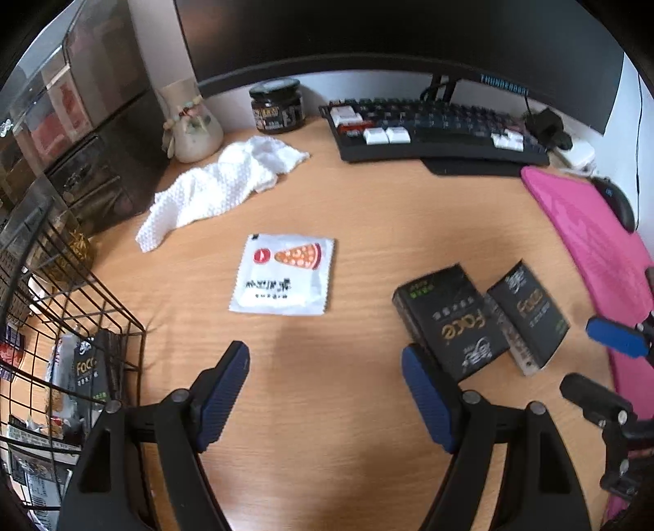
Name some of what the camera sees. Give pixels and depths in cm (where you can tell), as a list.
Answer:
- dark jar (278, 106): 24.4 cm
- crumpled white cloth (220, 184): 19.0 cm
- mouse (617, 199)
- keyboard (433, 130): 21.5 cm
- black wire basket (73, 326)
- small vase (189, 126): 22.5 cm

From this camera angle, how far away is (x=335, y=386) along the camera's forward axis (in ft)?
0.408

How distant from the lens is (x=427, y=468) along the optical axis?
9.4 centimetres

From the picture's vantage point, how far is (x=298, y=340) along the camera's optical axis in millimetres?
139

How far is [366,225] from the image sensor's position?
0.592 feet

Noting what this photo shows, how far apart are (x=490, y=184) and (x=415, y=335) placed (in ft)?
0.631

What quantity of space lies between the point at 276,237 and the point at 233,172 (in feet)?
0.254

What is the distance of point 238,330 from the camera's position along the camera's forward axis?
145mm

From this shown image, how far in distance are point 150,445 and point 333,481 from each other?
117 millimetres

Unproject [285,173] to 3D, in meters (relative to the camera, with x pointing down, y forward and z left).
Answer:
(-0.100, 0.224, 0.036)

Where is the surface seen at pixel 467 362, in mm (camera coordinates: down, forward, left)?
(42, 104, -71)

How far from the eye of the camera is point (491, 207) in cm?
18.5

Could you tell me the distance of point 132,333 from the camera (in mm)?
146

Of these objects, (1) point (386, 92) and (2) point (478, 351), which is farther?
(1) point (386, 92)

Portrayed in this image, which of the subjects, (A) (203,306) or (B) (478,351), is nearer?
(B) (478,351)

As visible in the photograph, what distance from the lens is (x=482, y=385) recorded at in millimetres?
113

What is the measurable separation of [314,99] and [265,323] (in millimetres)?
308

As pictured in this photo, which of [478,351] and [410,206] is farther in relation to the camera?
[410,206]
